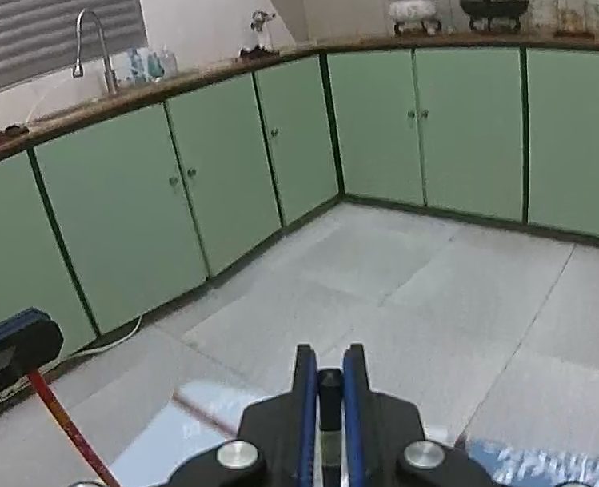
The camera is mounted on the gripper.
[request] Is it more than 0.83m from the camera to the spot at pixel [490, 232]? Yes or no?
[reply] yes
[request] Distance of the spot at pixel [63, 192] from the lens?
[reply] approximately 1.40m
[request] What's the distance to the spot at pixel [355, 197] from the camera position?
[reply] approximately 2.43m
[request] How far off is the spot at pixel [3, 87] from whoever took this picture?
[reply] approximately 1.62m
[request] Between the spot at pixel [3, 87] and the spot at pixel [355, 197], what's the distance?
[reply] approximately 1.72m
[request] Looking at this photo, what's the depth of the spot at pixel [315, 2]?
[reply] approximately 2.62m
